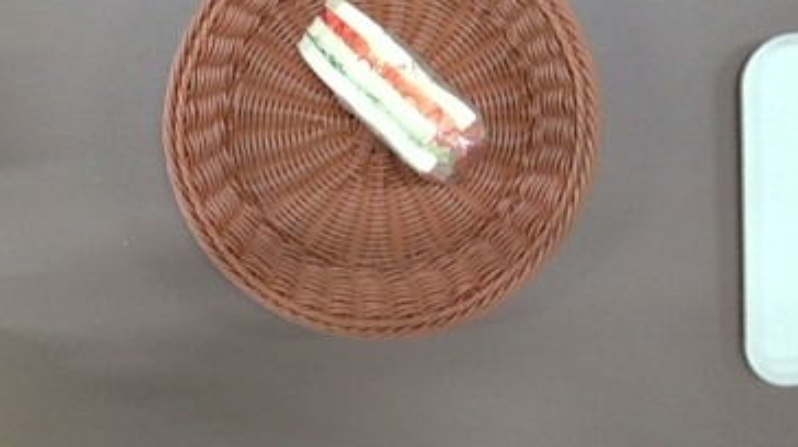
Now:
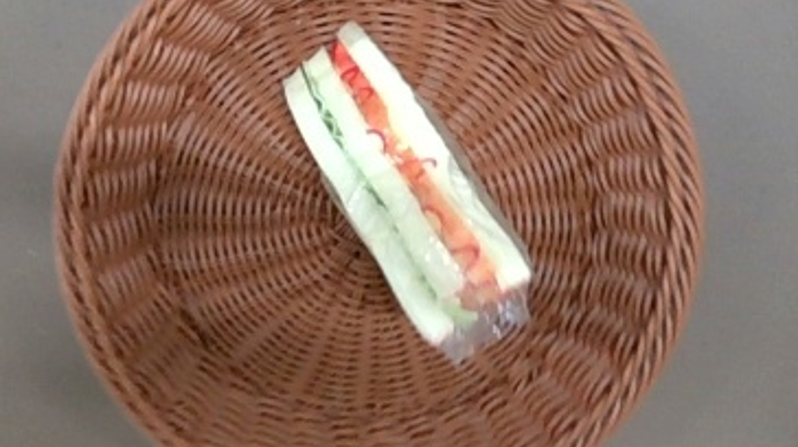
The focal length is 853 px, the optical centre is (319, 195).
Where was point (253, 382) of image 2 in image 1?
[323, 257]
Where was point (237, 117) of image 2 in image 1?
[271, 77]
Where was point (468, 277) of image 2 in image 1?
[439, 127]
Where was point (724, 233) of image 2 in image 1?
[623, 79]
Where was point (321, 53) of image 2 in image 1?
[317, 20]
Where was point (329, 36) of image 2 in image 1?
[320, 7]
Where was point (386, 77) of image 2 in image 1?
[363, 23]
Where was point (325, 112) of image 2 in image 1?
[329, 56]
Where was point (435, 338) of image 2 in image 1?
[427, 171]
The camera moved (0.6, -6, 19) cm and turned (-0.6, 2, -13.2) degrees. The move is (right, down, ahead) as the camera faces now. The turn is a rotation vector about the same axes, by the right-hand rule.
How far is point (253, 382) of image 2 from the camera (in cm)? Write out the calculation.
Match in image 1: (323, 257)
Lens distortion: small
Corrected for the turn = (323, 257) rotated by (0.6, -2, 13.2) degrees = (280, 244)
Parallax in y = 244 - 382 = -138 px
Pixels from centre = 244 - 195 = 49 px
Depth = (focal length × move down - pixels from centre × move ahead) / parallax = (853 × (-6) - 49 × 19) / (-138) = (-5118 - 931) / (-138) = -6049 / (-138) = 43.8 cm
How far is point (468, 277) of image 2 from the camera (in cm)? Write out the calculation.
Match in image 1: (439, 127)
Lens distortion: small
Corrected for the turn = (439, 127) rotated by (0.6, -2, 13.2) degrees = (422, 144)
Parallax in y = 144 - 277 = -133 px
Pixels from centre = 144 - 195 = -51 px
Depth = (focal length × move down - pixels from centre × move ahead) / parallax = (853 × (-6) - (-51) × 19) / (-133) = (-5118 - (-969)) / (-133) = -4149 / (-133) = 31.2 cm
